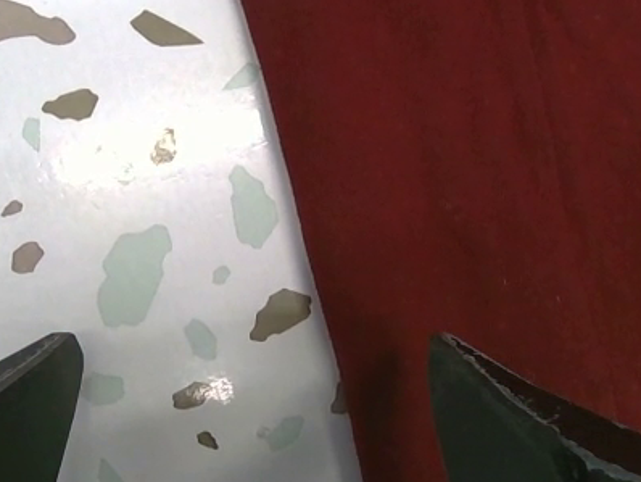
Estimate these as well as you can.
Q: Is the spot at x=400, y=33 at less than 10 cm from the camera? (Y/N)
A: N.
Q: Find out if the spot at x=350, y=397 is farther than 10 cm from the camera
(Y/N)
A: Y.
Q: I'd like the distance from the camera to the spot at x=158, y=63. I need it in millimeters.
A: Roughly 162 mm.
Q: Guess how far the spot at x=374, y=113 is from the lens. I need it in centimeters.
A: Roughly 17.8 cm.
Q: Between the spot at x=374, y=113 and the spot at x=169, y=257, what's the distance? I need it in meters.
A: Roughly 0.070 m.
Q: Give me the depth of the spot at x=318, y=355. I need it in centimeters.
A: Roughly 17.2 cm.
